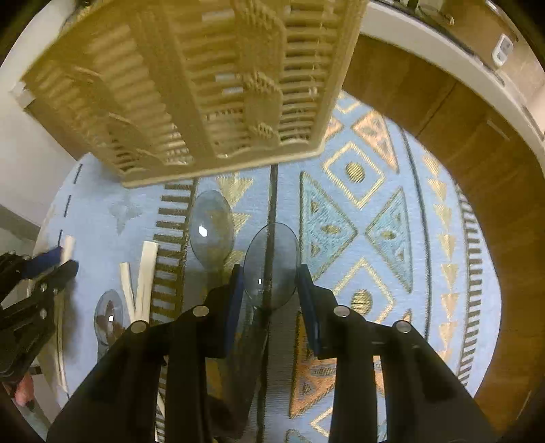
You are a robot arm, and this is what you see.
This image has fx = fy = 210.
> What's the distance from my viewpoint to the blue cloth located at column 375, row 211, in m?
0.148 m from the camera.
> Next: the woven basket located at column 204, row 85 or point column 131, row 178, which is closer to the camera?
Going with the woven basket located at column 204, row 85.
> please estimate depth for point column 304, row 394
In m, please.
Depth: 0.108 m.
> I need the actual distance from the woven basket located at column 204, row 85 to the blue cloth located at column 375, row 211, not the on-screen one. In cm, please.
Best guess: 14.2 cm.
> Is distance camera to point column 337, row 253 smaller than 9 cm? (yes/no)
No.
